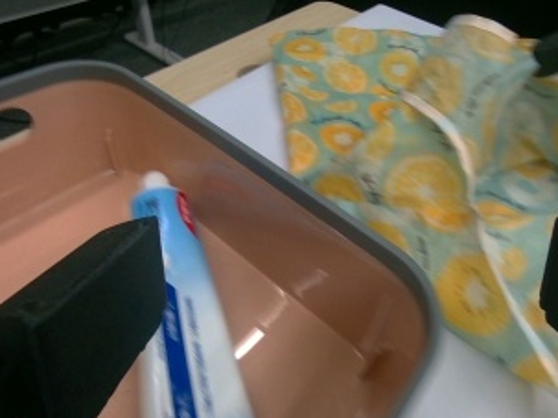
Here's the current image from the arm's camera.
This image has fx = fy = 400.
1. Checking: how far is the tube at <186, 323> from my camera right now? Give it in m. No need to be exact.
0.21 m
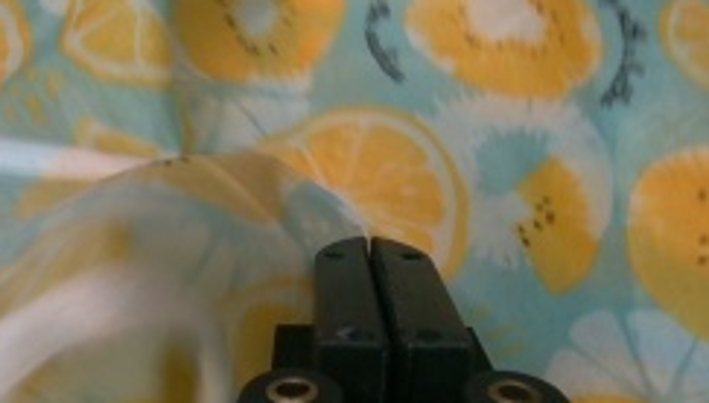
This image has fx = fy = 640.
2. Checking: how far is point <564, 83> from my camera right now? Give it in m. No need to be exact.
0.16 m
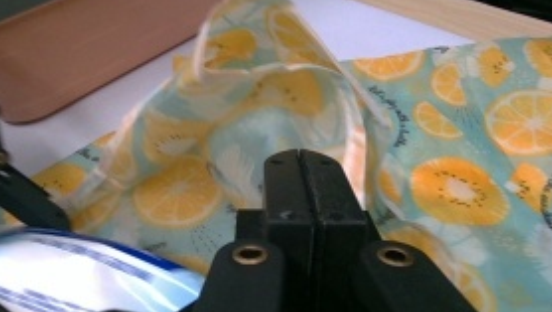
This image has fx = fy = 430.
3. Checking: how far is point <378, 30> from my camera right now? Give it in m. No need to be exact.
0.35 m
